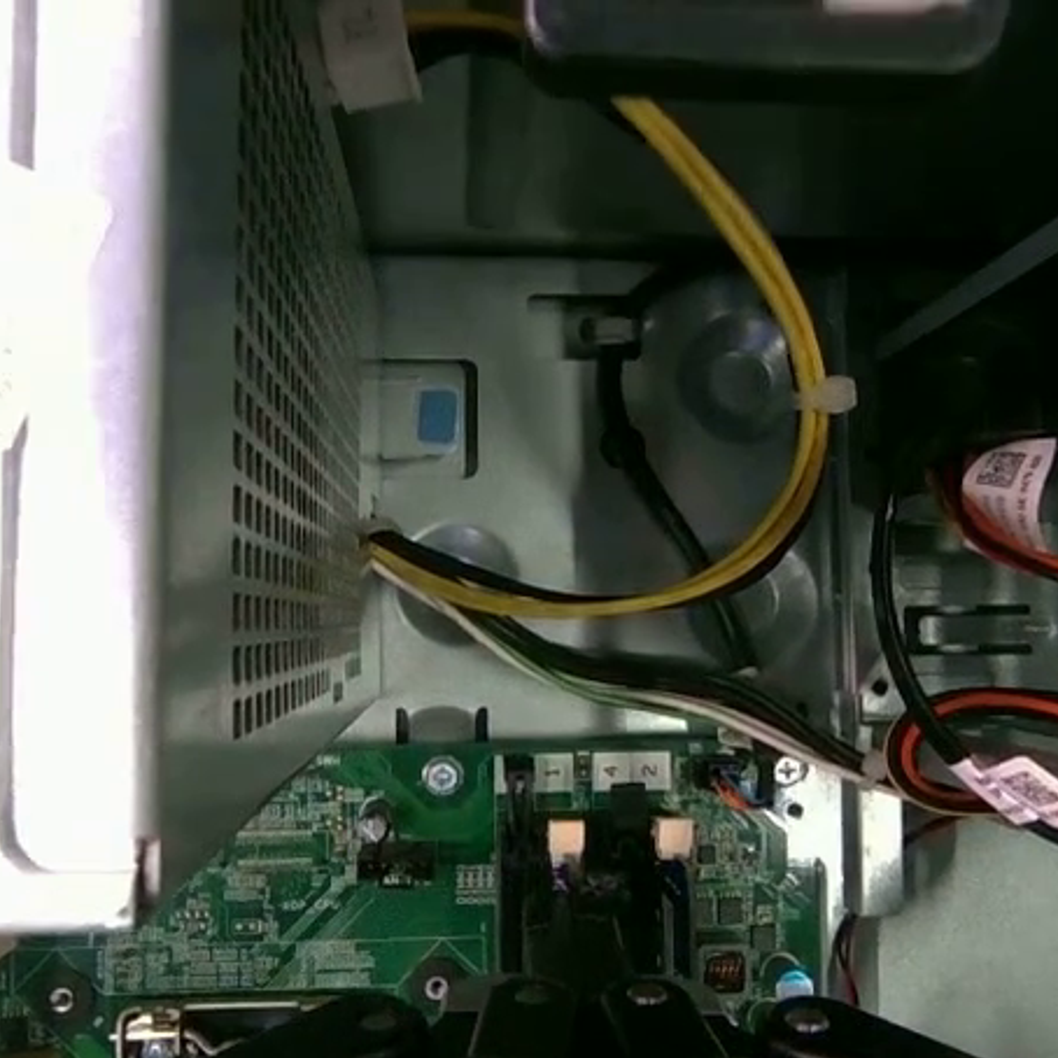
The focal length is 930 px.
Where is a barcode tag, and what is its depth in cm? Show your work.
Position in the image: (1005, 483)
Opposite edges: (1002, 530), (1012, 442)
Size in the image = sqrt((1012 - 1002)**2 + (530 - 442)**2) = 89 px
Real size ~ 1.4 cm
Depth = focal length * real size / size in the image = 930 * 1.4 / 89 = 14.6 cm
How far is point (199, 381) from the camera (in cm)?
6.1
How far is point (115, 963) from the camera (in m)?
0.18
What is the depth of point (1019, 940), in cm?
21.4
